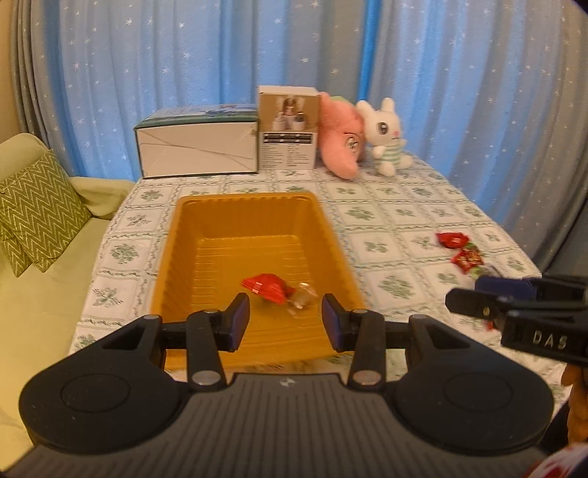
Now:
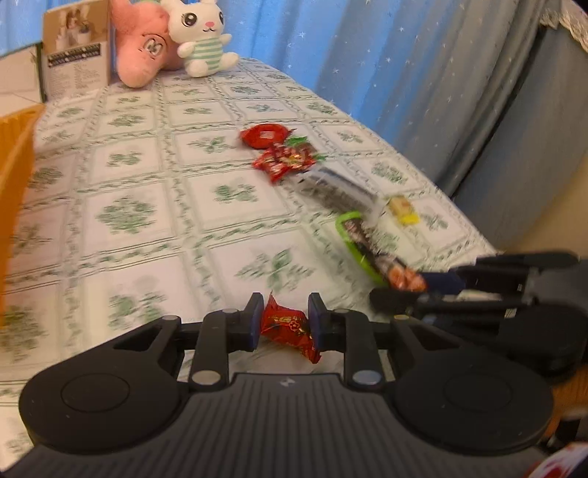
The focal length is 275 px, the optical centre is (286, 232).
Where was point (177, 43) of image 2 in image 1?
[371, 145]
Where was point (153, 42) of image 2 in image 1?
[352, 140]
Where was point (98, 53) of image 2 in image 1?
[309, 141]
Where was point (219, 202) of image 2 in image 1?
[443, 284]
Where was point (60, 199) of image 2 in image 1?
hidden
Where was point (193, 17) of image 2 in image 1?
[385, 126]
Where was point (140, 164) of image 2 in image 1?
[390, 253]
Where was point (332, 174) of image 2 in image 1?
[493, 269]
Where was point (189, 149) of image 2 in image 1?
[414, 245]
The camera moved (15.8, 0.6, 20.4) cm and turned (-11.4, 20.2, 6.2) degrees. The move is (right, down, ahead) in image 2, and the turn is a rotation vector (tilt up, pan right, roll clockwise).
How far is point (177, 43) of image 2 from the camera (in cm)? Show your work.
Match in image 1: (371, 145)
Lens distortion: too large to triangulate
Depth ~ 40.2 cm
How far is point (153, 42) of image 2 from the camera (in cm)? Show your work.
Match in image 1: (352, 140)
Lens distortion: too large to triangulate
Depth ~ 37.2 cm
